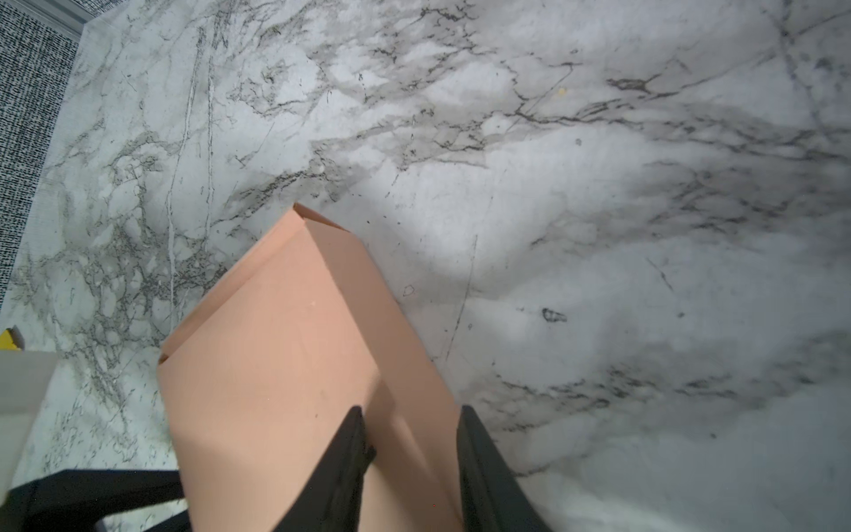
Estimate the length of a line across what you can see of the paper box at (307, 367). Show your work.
True size ≈ 13.5 cm
Edge pixels: (157, 370), (433, 366)
Size in pixels = √((433 − 157)² + (370 − 366)²) = 276 px
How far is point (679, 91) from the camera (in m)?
0.112
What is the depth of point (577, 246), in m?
0.118
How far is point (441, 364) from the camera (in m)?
0.134
